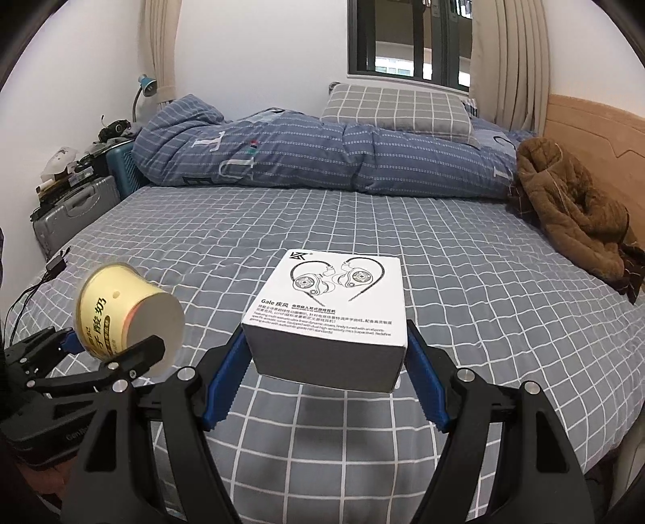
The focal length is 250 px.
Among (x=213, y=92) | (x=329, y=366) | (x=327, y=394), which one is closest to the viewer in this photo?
(x=329, y=366)

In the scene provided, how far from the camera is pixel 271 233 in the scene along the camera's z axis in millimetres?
545

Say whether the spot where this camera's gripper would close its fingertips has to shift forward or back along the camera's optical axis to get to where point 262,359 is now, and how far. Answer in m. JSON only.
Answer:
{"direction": "back", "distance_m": 0.022}

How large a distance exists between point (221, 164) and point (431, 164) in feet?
2.368

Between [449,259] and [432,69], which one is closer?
[449,259]

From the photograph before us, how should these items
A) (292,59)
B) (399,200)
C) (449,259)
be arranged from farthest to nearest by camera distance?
(292,59)
(399,200)
(449,259)

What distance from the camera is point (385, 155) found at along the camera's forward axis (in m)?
0.714

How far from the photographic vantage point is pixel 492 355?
26.8cm

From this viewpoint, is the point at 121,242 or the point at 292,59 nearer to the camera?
the point at 121,242

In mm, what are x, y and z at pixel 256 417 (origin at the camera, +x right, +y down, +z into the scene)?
(-73, 157, 210)

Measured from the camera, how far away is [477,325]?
1.034 ft

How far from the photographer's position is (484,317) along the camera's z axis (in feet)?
1.067

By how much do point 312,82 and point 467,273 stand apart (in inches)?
44.11

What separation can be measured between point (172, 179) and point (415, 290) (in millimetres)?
1019

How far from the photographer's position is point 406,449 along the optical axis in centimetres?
18.1

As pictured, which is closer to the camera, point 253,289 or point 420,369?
point 420,369

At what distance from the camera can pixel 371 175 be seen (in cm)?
74.6

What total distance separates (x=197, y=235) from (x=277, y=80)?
0.955m

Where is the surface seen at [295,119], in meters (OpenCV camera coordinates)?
(-0.113, -0.493, 0.753)

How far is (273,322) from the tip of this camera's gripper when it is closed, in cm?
4.0

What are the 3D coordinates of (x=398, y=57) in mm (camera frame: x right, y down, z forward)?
(424, -1245, 1078)

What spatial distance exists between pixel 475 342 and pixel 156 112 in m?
1.605

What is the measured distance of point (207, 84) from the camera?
962mm

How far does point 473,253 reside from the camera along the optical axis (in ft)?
1.571

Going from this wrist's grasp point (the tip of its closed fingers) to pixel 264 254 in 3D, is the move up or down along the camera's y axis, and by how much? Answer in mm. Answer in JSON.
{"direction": "up", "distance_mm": 53}

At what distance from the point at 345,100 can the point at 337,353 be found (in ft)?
3.488

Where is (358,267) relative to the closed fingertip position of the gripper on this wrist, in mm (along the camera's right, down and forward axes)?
(15, -34, 3)
